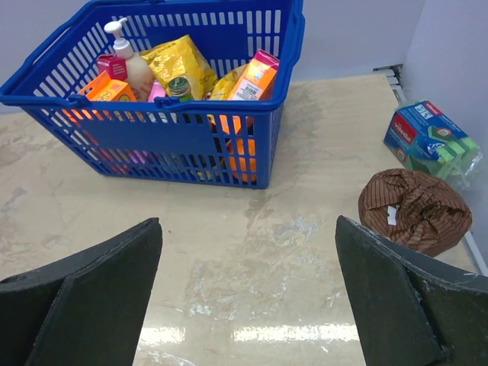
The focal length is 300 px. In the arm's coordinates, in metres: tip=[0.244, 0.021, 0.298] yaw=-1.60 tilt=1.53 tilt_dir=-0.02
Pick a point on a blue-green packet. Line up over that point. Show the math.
Blue-green packet: at (431, 140)
Where the gripper would land: (278, 339)
Error right in the picture: about 0.240 m
Error up in the picture: about 0.244 m
Picture right, in the arm's axes = (cos(yaw), sin(yaw)) = (cos(-1.60), sin(-1.60)) = (-0.029, -1.000)
Picture up, in the arm's axes = (-sin(yaw), cos(yaw)) = (1.000, -0.029)
Move = error right * picture right + error up * picture up = 0.240 * (-0.029, -1.000) + 0.244 * (1.000, -0.029) = (0.237, -0.247) m
Goal = tip + move = (0.244, 0.021) + (0.237, -0.247) = (0.481, -0.226) m
Distance to move = sqrt(0.237^2 + (-0.247)^2) = 0.342 m
Lined up before moving (within 0.02 m)? 0.342 >= 0.02, so no
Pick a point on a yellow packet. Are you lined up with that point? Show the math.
Yellow packet: at (179, 65)
Where the gripper would land: (278, 339)
Error right in the picture: about -0.139 m
Error up in the picture: about 0.397 m
Picture right, in the arm's axes = (cos(yaw), sin(yaw)) = (cos(-1.60), sin(-1.60)) = (-0.029, -1.000)
Picture up, in the arm's axes = (-sin(yaw), cos(yaw)) = (1.000, -0.029)
Move = error right * picture right + error up * picture up = -0.139 * (-0.029, -1.000) + 0.397 * (1.000, -0.029) = (0.401, 0.127) m
Goal = tip + move = (0.244, 0.021) + (0.401, 0.127) = (0.645, 0.148) m
Distance to move = sqrt(0.401^2 + 0.127^2) = 0.421 m
Lined up (within 0.02 m)? 0.421 >= 0.02, so no
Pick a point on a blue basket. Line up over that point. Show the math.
Blue basket: at (175, 146)
Where the gripper would land: (278, 339)
Error right in the picture: about -0.130 m
Error up in the picture: about 0.235 m
Picture right, in the arm's axes = (cos(yaw), sin(yaw)) = (cos(-1.60), sin(-1.60)) = (-0.029, -1.000)
Picture up, in the arm's axes = (-sin(yaw), cos(yaw)) = (1.000, -0.029)
Move = error right * picture right + error up * picture up = -0.130 * (-0.029, -1.000) + 0.235 * (1.000, -0.029) = (0.239, 0.123) m
Goal = tip + move = (0.244, 0.021) + (0.239, 0.123) = (0.483, 0.144) m
Distance to move = sqrt(0.239^2 + 0.123^2) = 0.269 m
Lined up before moving (within 0.02 m)? 0.269 >= 0.02, so no
